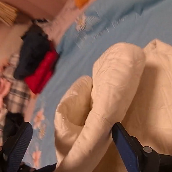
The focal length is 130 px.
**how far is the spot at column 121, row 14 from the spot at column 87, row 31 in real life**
The Euclidean distance from the spot at column 87, row 31 to the spot at column 121, row 14 measures 15.3cm.

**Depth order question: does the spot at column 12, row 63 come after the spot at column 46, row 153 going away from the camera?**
yes

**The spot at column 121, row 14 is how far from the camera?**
Along the camera's viewing axis, the spot at column 121, row 14 is 33.9cm out.

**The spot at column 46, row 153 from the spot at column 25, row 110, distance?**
Measured point to point, the spot at column 46, row 153 and the spot at column 25, row 110 are 53.4cm apart.

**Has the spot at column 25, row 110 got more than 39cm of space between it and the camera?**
yes

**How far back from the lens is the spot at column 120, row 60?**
The spot at column 120, row 60 sits 12.8cm from the camera.

